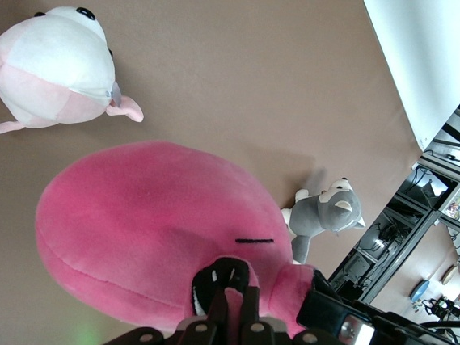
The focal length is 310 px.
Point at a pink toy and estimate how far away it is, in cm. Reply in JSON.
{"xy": [137, 218], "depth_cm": 19.8}
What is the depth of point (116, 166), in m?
0.212
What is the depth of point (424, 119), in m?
1.068
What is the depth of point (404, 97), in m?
0.928
